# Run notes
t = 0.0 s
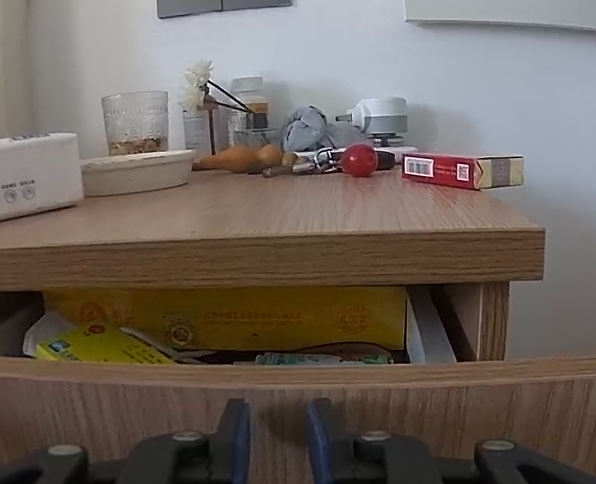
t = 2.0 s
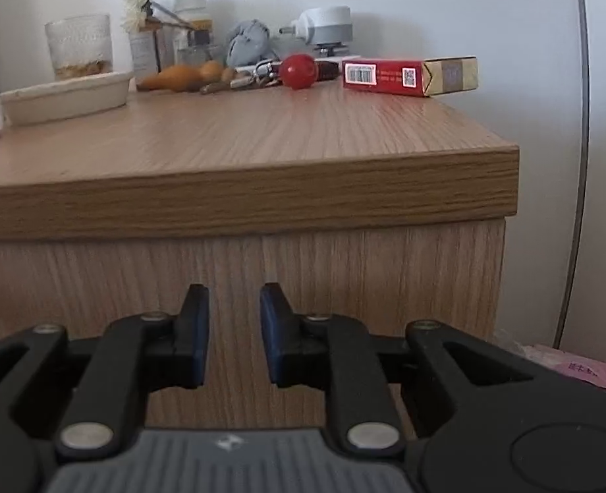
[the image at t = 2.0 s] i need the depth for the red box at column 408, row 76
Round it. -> In camera coordinates, the red box at column 408, row 76 has a depth of 28 cm.
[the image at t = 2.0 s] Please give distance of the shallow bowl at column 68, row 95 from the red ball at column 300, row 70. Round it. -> distance from the shallow bowl at column 68, row 95 to the red ball at column 300, row 70 is roughly 19 cm
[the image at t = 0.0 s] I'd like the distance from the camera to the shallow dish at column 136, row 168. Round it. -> Looking through the camera, the shallow dish at column 136, row 168 is about 47 cm away.
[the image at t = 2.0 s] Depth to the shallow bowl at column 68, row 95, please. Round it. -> Relative to the camera, the shallow bowl at column 68, row 95 sits at a depth of 35 cm.
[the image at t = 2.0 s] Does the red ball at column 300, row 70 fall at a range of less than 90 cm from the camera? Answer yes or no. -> Yes
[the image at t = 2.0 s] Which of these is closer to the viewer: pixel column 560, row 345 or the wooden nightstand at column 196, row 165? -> In the comparison between pixel column 560, row 345 and the wooden nightstand at column 196, row 165, the closer to the camera is the wooden nightstand at column 196, row 165.
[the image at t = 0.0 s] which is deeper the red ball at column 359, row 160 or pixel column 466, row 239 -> Of the two, the red ball at column 359, row 160 and pixel column 466, row 239, the farther is the red ball at column 359, row 160.
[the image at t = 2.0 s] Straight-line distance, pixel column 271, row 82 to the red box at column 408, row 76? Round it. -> The direct distance between pixel column 271, row 82 and the red box at column 408, row 76 works out to 18 cm.
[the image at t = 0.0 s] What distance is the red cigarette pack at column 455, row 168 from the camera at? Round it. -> Measured from the camera, the red cigarette pack at column 455, row 168 is 39 cm away.
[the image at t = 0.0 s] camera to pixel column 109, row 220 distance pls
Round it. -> Pixel column 109, row 220 lies at roughly 34 cm from the camera.
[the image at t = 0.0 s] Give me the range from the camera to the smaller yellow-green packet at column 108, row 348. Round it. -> Along the camera's viewing axis, the smaller yellow-green packet at column 108, row 348 is 34 cm out.
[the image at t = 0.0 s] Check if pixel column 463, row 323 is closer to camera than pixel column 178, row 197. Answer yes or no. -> Yes
